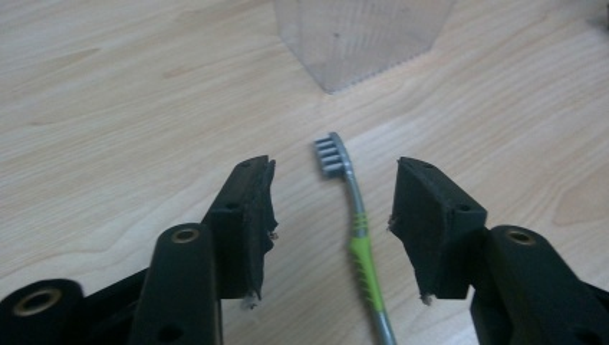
**Which is more close to camera, pixel 404,235 or pixel 550,75?**
Pixel 404,235 is the nearer one.

**Pixel 88,122 or pixel 526,49, which one's closer?**
Pixel 88,122, I think.

**How do pixel 519,52 and pixel 348,206 compare, which is closer to the camera?**
Pixel 348,206, it seems.

**Give the depth of pixel 65,39 relative to the camera. In cm, please. No need to be exact.**
The depth is 25 centimetres.

